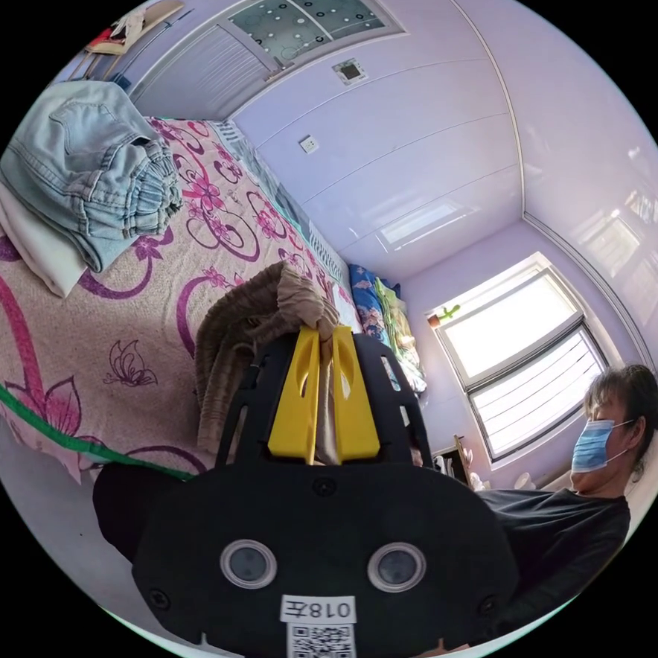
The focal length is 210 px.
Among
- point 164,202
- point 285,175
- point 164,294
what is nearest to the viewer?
point 164,202

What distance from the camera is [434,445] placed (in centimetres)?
149.3

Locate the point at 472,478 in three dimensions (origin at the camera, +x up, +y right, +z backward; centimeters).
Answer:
(-97.2, 92.0, -94.8)

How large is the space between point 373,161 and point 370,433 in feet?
5.887

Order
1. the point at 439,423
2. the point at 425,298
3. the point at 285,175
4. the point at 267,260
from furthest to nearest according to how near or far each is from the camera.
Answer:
1. the point at 425,298
2. the point at 439,423
3. the point at 285,175
4. the point at 267,260

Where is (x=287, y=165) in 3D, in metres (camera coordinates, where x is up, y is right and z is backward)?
(1.166, -0.298, -1.209)

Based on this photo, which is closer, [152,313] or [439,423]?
[152,313]

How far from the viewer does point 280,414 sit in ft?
0.239

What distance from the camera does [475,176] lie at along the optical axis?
1.342 metres

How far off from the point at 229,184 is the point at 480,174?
7.039 feet

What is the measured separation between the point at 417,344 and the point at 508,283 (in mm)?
1219

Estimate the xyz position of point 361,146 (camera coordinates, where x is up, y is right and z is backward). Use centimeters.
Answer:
(132.5, 23.5, -116.0)

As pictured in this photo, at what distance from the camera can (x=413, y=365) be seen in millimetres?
1550

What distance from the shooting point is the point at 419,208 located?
5.282 feet

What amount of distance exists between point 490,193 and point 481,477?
263.8cm

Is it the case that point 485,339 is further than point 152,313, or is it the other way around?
point 485,339

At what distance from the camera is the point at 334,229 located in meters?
1.686

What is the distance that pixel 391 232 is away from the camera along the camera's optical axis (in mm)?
1782

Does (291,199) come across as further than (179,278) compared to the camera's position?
Yes

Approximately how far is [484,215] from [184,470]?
2769 mm

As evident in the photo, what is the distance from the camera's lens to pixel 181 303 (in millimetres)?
288

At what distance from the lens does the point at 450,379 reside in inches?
64.88

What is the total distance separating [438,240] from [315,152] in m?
1.488
